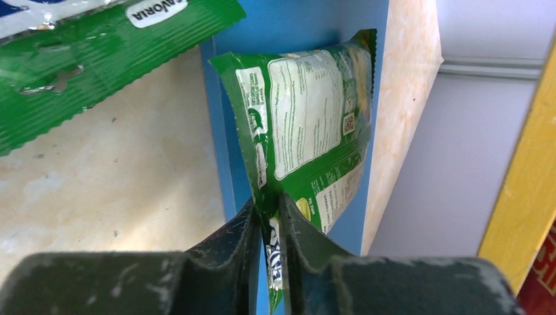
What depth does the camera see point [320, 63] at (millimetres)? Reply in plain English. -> Along the camera's viewing axis, point [320, 63] is 159 mm out.
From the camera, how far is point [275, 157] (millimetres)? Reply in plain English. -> The estimated depth of point [275, 157] from the camera is 141 mm.
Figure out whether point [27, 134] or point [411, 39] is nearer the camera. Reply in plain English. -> Between point [27, 134] and point [411, 39], the nearer to the camera turns out to be point [27, 134].
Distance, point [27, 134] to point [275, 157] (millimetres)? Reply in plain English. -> Measured in 3D, the distance from point [27, 134] to point [275, 157] is 94 mm.
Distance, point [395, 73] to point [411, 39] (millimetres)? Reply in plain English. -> Taking depth into account, point [395, 73] and point [411, 39] are 55 mm apart.
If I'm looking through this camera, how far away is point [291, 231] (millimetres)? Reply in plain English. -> Point [291, 231] appears at a camera distance of 92 mm.
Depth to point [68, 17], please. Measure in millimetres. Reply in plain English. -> The estimated depth of point [68, 17] from the camera is 88 mm.
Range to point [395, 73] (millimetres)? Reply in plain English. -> Point [395, 73] sits 350 mm from the camera.
